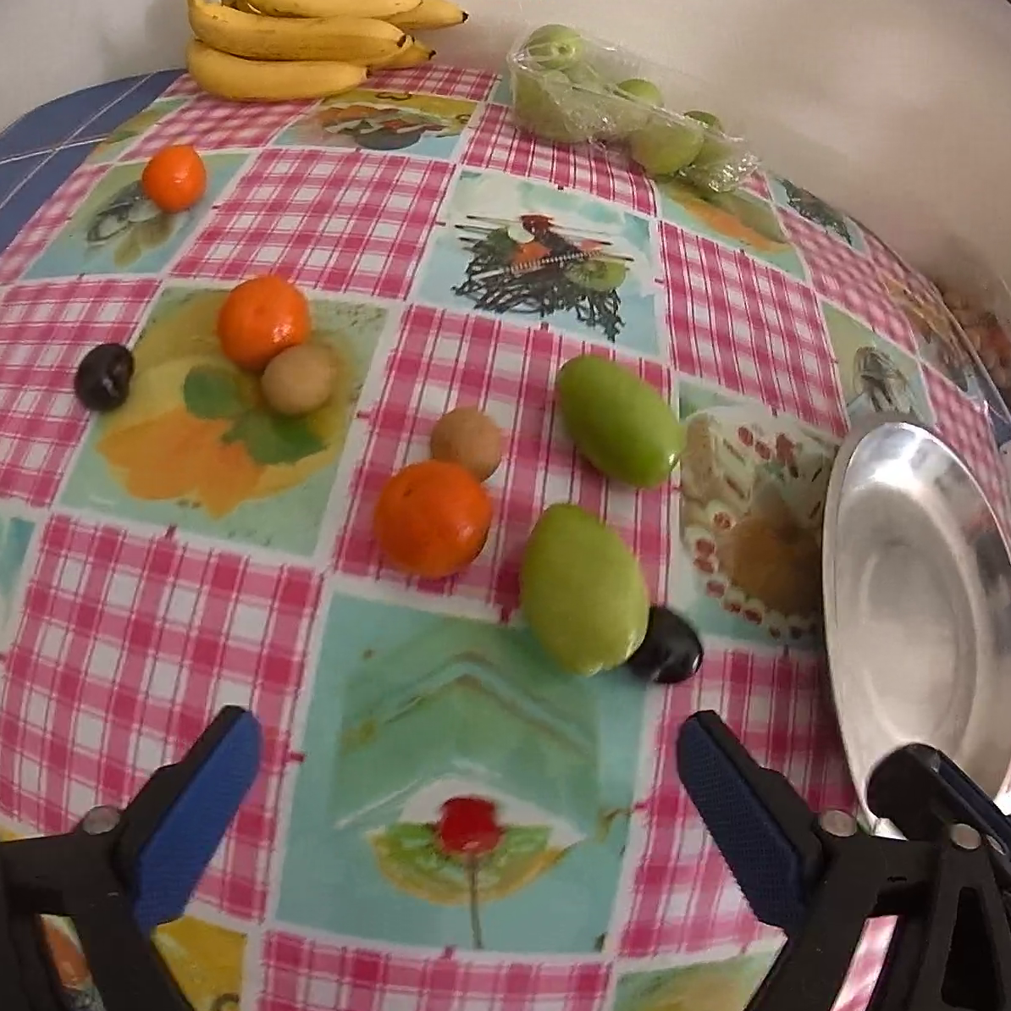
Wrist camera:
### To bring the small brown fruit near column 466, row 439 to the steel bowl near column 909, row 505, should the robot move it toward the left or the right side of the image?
Right.

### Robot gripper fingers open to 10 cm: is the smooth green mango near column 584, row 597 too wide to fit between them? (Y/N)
N.

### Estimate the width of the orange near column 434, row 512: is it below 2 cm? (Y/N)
N.

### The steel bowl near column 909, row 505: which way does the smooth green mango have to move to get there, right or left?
Right.

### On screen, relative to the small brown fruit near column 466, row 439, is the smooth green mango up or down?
Down.

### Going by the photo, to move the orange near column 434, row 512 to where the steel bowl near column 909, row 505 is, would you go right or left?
Right.

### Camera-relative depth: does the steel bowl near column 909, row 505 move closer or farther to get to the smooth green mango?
Closer.

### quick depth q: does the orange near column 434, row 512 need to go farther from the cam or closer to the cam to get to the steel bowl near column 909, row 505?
Farther.

